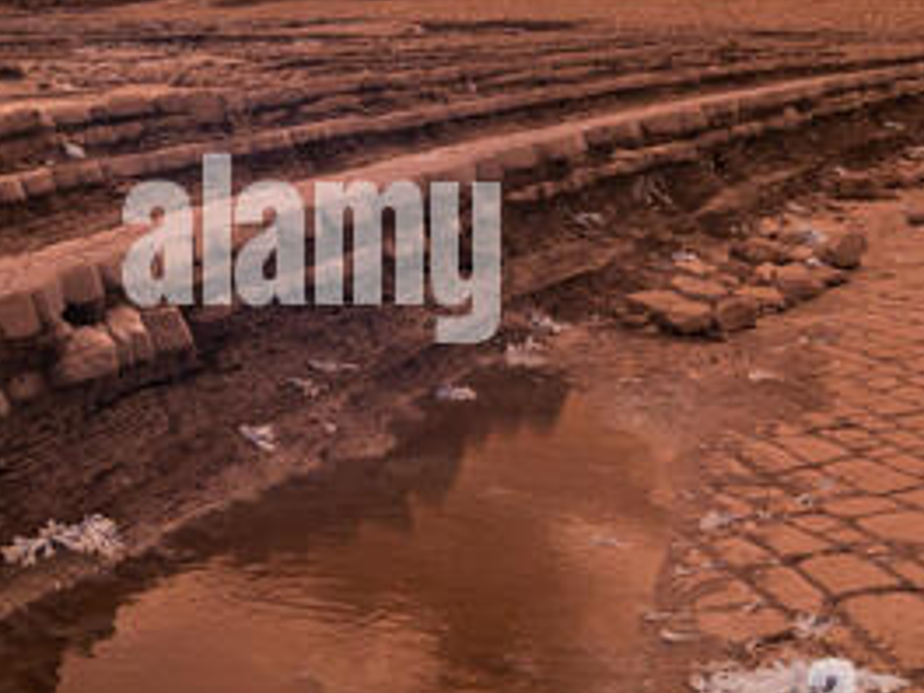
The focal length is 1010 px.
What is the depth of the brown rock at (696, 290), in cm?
685.2
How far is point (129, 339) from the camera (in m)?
4.609
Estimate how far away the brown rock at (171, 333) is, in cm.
477.3
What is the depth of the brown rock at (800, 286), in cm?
674.2
